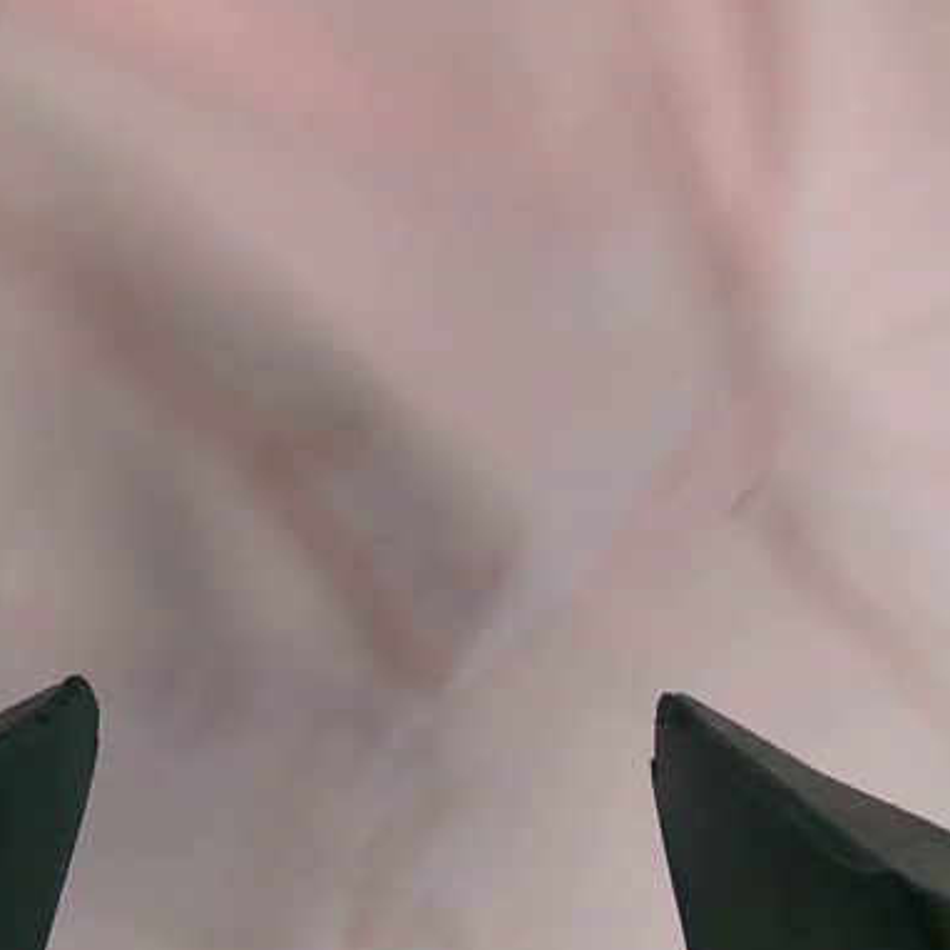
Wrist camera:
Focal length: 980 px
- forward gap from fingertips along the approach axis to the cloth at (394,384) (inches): 3.9
